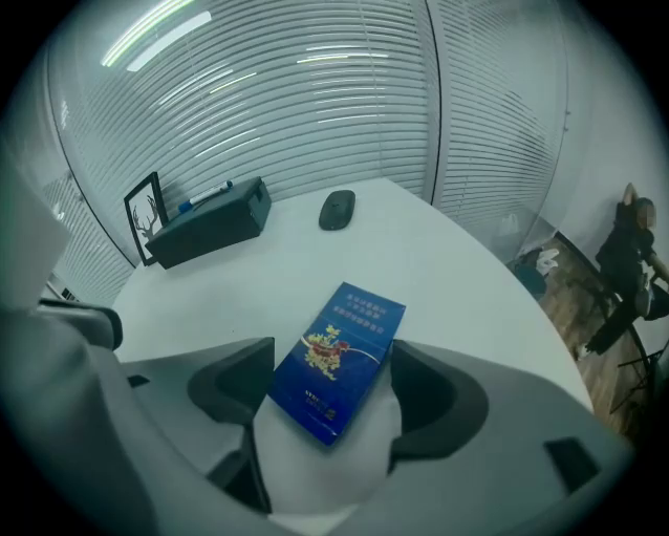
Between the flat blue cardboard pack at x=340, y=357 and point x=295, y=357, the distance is 3.0 centimetres.
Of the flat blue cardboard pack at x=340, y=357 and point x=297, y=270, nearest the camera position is the flat blue cardboard pack at x=340, y=357.
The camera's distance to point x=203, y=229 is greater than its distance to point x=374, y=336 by 11.0 centimetres.
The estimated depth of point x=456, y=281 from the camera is 12.9 centimetres.
